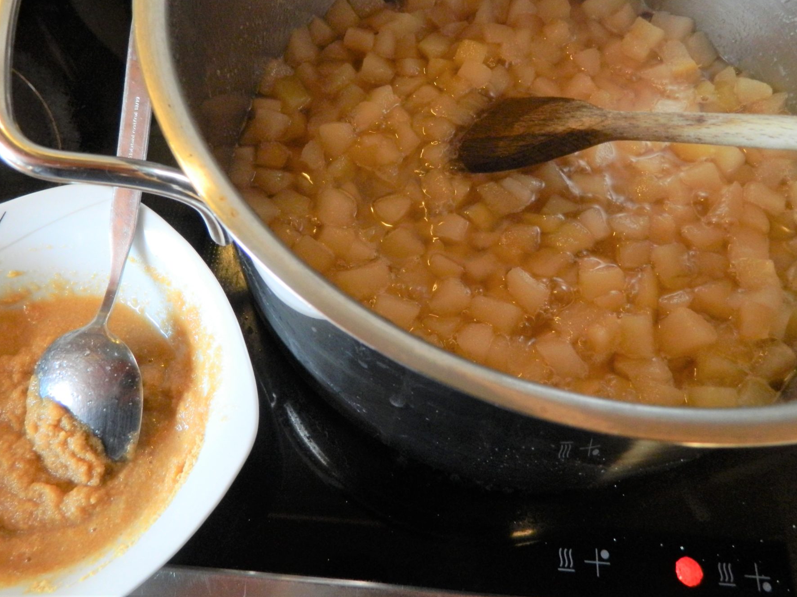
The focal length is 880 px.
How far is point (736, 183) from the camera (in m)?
0.374
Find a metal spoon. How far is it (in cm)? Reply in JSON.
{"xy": [94, 349], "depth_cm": 30.6}
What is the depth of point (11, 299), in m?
0.326
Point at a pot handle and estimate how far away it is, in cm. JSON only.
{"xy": [2, 80], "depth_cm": 24.9}
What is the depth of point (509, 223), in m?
0.360
